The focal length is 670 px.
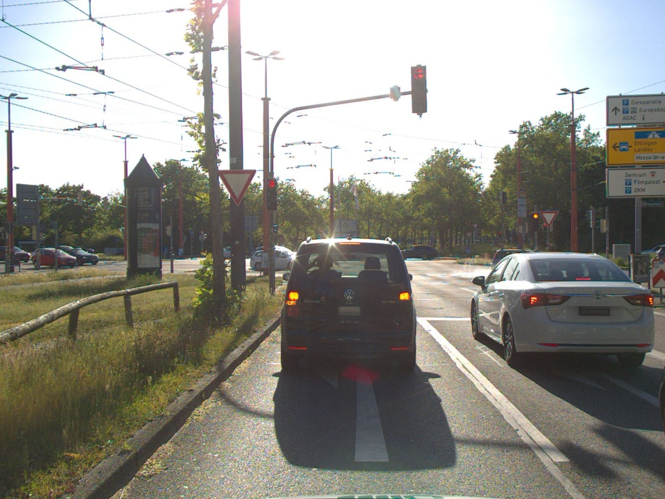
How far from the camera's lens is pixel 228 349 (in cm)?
922

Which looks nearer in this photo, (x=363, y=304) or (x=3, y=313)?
(x=363, y=304)

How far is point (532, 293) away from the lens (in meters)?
8.05

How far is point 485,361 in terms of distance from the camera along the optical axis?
9071 mm

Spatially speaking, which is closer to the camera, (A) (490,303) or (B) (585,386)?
(B) (585,386)

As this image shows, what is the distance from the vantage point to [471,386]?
24.6 feet

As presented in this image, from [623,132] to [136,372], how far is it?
1968 centimetres

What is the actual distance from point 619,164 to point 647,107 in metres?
1.99

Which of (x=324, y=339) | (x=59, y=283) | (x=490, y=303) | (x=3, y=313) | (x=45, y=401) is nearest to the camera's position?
(x=45, y=401)

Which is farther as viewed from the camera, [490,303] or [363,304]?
[490,303]

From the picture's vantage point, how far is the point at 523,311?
335 inches

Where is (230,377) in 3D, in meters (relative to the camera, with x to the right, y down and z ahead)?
(-1.18, 1.42, 7.87)

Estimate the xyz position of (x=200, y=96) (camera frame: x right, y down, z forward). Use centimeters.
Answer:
(-244, -270, 1248)

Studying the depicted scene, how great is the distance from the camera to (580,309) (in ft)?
26.2

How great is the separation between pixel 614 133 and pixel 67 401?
20.7m

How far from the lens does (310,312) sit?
804 centimetres

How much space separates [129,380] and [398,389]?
282 centimetres

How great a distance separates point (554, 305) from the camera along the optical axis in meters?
8.15

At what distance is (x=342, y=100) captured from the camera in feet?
57.8

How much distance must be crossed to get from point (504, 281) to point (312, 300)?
3.21 metres

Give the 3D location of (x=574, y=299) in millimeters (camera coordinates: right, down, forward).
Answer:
(2949, 582, 8087)

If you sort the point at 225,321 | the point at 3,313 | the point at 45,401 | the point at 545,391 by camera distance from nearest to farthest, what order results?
the point at 45,401 → the point at 545,391 → the point at 225,321 → the point at 3,313

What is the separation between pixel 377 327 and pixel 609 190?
1696 cm
